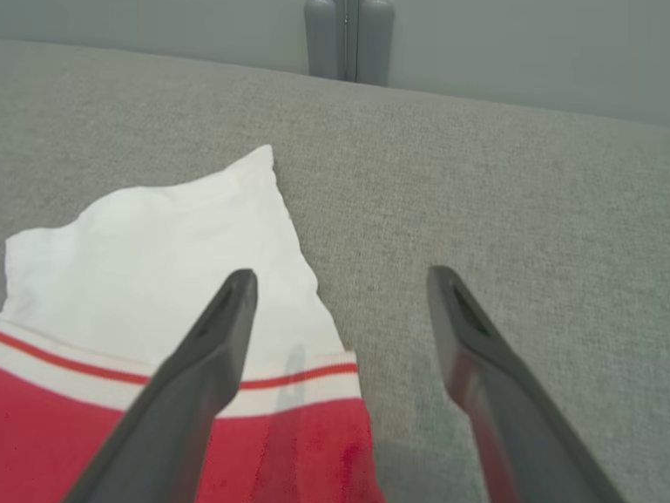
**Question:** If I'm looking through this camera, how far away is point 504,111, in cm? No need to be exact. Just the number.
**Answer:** 26

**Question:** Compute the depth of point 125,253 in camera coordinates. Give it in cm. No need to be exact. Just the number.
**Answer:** 20

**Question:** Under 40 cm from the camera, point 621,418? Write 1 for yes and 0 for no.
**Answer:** 1

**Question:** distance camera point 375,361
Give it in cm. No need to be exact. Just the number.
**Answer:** 18

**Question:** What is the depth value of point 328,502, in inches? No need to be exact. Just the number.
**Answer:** 6

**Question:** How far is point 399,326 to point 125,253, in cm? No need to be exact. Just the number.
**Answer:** 13

